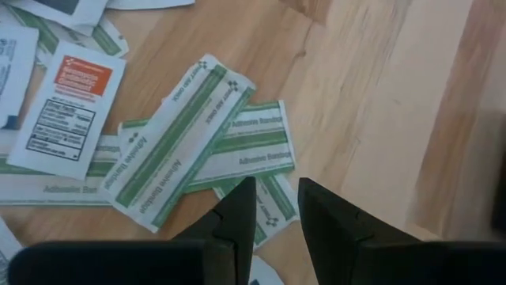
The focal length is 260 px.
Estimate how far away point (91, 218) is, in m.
0.115
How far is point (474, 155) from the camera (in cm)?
16.5
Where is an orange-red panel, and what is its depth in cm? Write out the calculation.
Pixel: (82, 77)
Edge pixels: (78, 90), (87, 62)
Size in pixels = sqrt((87 - 78)^2 + (90 - 62)^2) = 29 px
Physical size: about 1.5 cm
Distance = focal length * physical size / size in pixels = 260 * 1.5 / 29 = 13.4 cm
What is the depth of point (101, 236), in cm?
11.5
